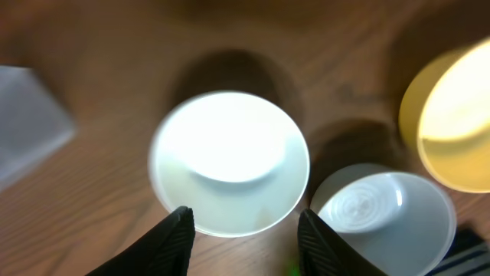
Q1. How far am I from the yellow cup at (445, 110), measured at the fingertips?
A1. approx 229 millimeters

